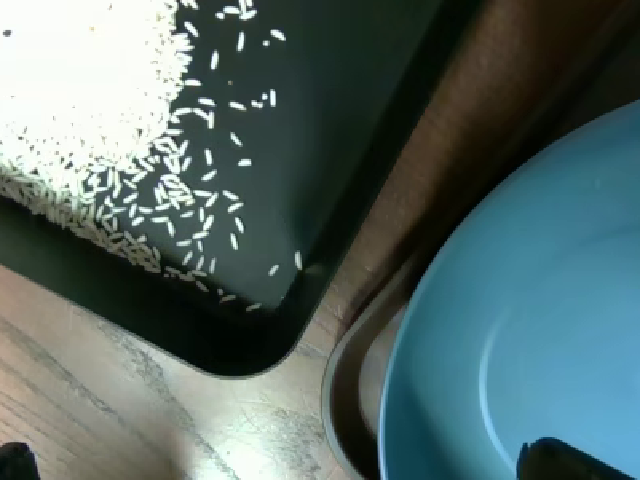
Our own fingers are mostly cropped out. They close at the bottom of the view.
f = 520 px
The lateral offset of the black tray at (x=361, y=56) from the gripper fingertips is 31 mm right.
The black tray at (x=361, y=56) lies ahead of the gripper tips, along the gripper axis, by 130 mm.
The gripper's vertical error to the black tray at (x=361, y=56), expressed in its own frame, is 65 mm up.
